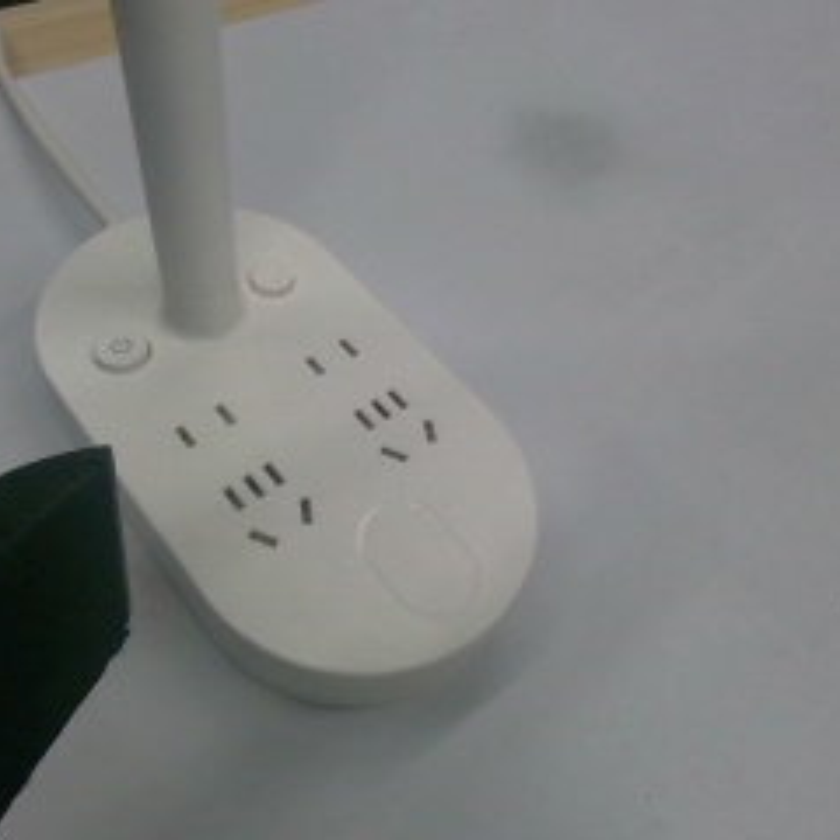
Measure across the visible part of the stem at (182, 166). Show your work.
Real size ≈ 2.1 cm
Edge pixels: (140, 169), (227, 163)
Size in the image = √((227 − 140)² + (169 − 163)²) = 87 px
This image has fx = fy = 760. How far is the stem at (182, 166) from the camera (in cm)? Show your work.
Depth = focal length × real size / size in the image = 760 × 2.1 / 87 = 18.3 cm
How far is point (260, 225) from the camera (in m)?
0.260
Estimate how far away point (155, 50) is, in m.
0.156
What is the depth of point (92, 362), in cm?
21.9
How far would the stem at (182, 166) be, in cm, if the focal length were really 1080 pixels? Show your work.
Depth = focal length × real size / size in the image = 1080 × 2.1 / 87 = 26.1 cm
